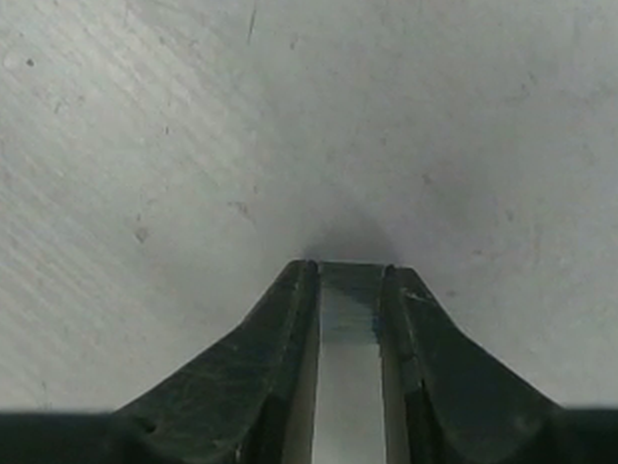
For the surface at (439, 31) and the surface at (49, 283), whose distance to the camera is larger?
[A] the surface at (49, 283) [B] the surface at (439, 31)
[A]

Which of the surface at (327, 427) or the surface at (77, 97) is the shorter distance from the camera?
[A] the surface at (327, 427) [B] the surface at (77, 97)
[B]

How far does the camera sit from the surface at (187, 291)?
[A] 95 mm [B] 155 mm [C] 252 mm
[B]

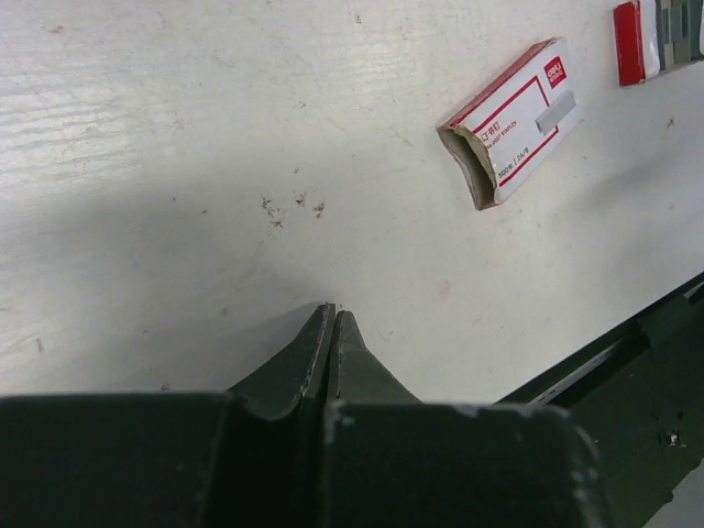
For the surface at (645, 354) and the surface at (495, 91), whose distance to the camera is larger?
[A] the surface at (645, 354) [B] the surface at (495, 91)
[A]

Which of the surface at (246, 152) or the surface at (620, 117) is the shorter distance from the camera?
[A] the surface at (620, 117) [B] the surface at (246, 152)
[B]

How far does the camera sit from the surface at (354, 167)?
[A] 1480 mm [B] 325 mm [C] 693 mm [D] 152 mm
[D]

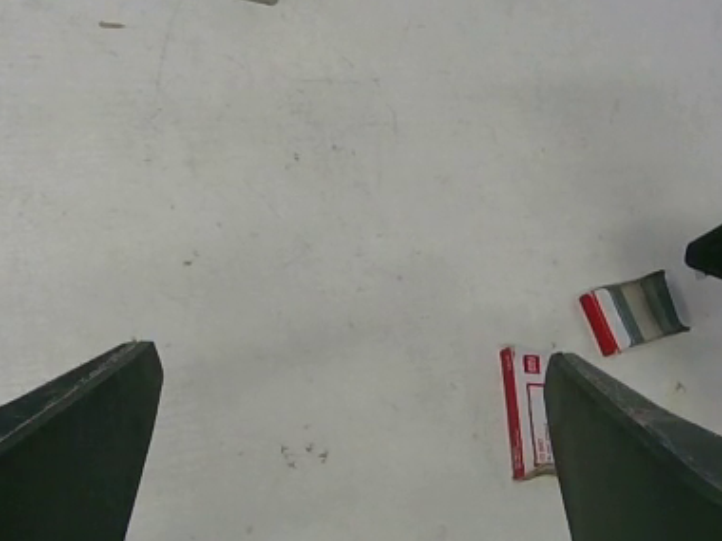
For the surface at (624, 116) and the surface at (441, 382), whose distance to the camera is larger?
[A] the surface at (441, 382) [B] the surface at (624, 116)
[B]

Which of the surface at (76, 116) or the surface at (597, 37) is the shorter distance from the camera?
[A] the surface at (76, 116) [B] the surface at (597, 37)
[A]

How far does the camera sit from the surface at (394, 255)?
[A] 562 mm [B] 392 mm
[B]

